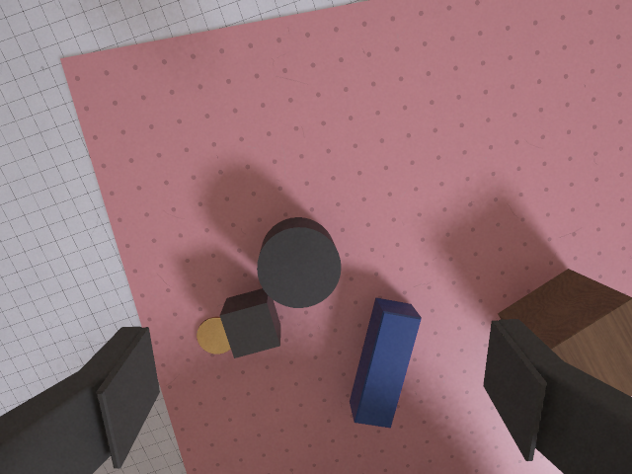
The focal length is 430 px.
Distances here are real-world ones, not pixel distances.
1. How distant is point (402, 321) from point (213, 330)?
10 cm.
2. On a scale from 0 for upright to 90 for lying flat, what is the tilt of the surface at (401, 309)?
1 deg.
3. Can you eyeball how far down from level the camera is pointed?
77 deg.
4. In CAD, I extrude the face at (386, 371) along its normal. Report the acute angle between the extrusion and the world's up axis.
0 deg.
